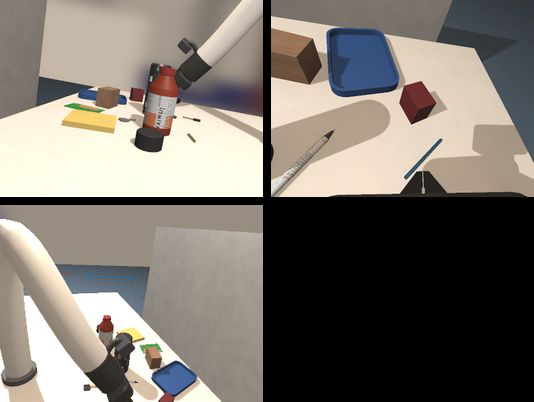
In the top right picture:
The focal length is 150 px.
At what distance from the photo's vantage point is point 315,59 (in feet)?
0.73

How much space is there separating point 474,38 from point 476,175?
178.7 centimetres

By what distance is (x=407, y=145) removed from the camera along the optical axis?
0.19 metres

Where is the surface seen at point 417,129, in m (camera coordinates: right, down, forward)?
(0.022, 0.043, 0.207)

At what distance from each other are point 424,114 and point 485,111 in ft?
0.40

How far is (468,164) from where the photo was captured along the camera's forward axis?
19.0cm

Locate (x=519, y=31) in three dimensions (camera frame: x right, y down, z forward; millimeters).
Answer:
(1688, -973, 2014)

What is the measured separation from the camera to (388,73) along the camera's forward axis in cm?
25.5

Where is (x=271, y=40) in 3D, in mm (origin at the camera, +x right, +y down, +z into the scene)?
(-148, -67, 190)

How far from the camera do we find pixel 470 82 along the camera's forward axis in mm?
282

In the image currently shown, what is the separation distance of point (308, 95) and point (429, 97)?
0.514 ft

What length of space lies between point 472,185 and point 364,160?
0.13 meters

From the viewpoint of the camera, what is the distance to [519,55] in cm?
160.9

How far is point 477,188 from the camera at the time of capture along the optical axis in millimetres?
175

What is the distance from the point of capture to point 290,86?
214mm

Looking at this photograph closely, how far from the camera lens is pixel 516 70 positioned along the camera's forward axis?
1416 mm
